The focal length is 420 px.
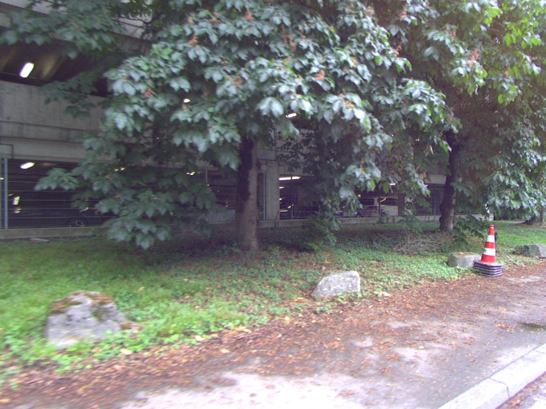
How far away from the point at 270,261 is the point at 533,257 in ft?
22.2

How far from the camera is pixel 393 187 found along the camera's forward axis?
6750 millimetres

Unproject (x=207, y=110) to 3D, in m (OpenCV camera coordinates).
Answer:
(-0.70, -0.98, 4.54)

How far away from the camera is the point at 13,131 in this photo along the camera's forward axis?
951 cm

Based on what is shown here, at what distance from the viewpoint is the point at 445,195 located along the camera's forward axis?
1317 cm

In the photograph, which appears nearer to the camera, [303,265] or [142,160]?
[142,160]

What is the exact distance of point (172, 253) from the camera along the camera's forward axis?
7417mm

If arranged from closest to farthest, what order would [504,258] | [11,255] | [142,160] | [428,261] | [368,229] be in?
[142,160], [11,255], [428,261], [504,258], [368,229]

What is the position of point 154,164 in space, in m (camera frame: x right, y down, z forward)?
(-1.68, -0.54, 6.01)

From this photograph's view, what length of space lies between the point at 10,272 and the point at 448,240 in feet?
33.6

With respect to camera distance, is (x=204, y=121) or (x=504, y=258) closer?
(x=204, y=121)

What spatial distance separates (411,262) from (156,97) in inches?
237

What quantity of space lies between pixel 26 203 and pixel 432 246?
9605 mm

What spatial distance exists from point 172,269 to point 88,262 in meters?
1.36

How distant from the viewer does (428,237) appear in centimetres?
1185

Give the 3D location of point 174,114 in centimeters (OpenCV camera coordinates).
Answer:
(-103, -91, 445)

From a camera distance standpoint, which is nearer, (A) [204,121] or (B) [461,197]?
(A) [204,121]

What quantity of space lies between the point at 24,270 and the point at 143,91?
319 cm

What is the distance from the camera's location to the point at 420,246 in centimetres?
1046

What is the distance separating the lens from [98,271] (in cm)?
600

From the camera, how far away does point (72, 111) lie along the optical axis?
5758mm

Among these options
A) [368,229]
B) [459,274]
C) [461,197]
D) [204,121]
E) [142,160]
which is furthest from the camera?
[368,229]

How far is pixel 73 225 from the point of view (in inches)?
408
